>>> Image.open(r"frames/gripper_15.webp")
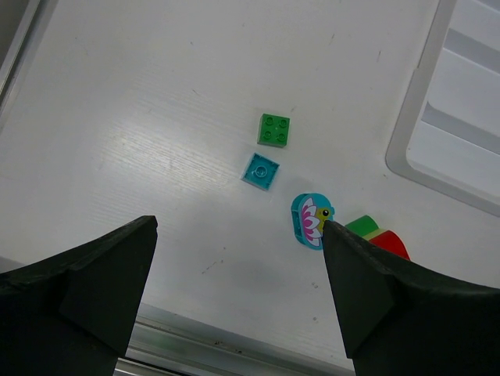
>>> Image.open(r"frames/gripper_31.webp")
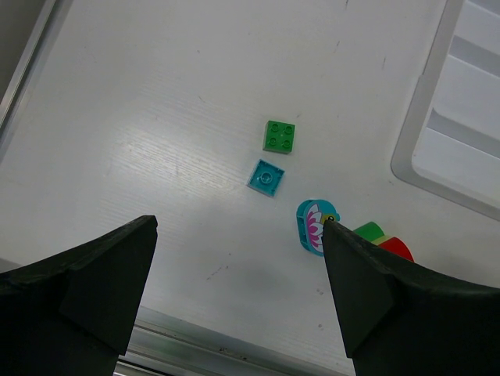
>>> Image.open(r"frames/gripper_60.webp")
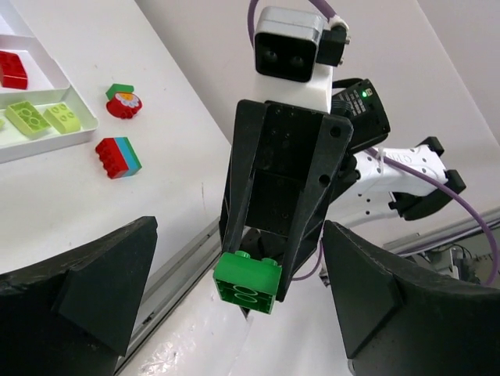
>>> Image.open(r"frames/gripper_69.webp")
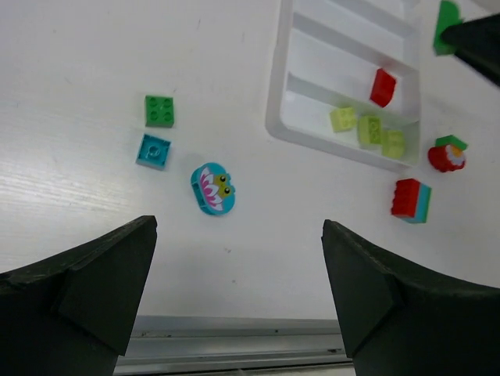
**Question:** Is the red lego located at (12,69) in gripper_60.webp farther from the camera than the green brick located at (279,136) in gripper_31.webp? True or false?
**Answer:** true

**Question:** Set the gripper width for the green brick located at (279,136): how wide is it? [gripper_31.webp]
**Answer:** 3.3 centimetres

